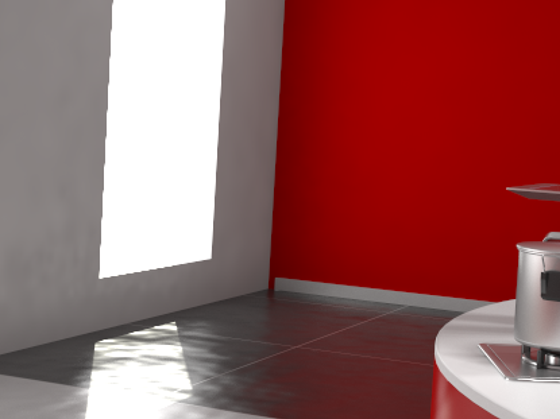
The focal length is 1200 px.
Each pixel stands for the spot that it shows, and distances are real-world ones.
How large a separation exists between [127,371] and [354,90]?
334cm

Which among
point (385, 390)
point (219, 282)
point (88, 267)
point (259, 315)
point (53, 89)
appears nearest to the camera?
point (385, 390)

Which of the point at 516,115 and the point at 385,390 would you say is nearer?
the point at 385,390

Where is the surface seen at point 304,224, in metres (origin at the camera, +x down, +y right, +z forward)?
(0.11, 0.18, 8.73)

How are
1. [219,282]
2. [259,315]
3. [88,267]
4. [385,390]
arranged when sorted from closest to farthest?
[385,390] → [88,267] → [259,315] → [219,282]

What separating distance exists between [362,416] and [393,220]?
3.38 meters

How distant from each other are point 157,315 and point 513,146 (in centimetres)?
264

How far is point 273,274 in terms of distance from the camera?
885cm

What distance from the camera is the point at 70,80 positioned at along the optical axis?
6.46m

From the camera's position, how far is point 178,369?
5971mm

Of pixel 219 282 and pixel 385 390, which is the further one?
pixel 219 282

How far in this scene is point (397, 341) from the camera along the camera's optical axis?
700 cm

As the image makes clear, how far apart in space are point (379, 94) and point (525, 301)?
6523mm

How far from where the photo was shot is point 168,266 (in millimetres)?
7558

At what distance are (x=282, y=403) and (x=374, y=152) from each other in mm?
3416

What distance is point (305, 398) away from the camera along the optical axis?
549 centimetres

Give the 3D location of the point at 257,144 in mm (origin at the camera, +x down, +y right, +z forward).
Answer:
(-460, -158, 8517)

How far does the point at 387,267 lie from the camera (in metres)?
8.47

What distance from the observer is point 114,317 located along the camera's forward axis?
23.1ft

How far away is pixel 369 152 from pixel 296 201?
0.67 metres

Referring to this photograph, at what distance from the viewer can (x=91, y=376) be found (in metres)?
5.74

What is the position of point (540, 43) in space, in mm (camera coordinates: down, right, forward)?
(-1118, 1751, 7920)

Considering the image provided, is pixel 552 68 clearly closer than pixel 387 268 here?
Yes
